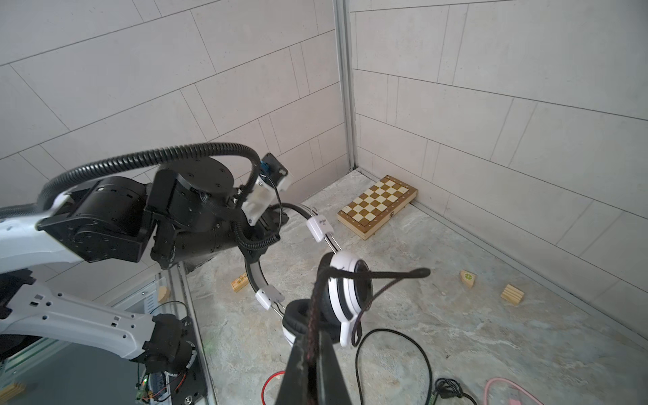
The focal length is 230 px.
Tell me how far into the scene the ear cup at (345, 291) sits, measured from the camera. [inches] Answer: 11.7 in
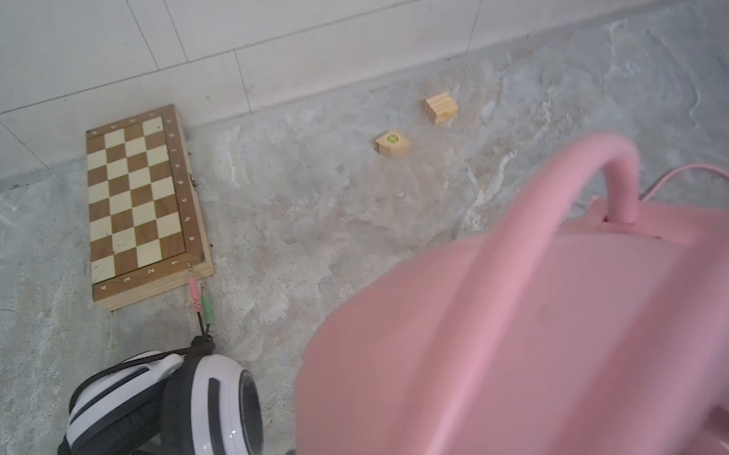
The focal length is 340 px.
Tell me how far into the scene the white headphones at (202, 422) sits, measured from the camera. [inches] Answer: 7.8 in
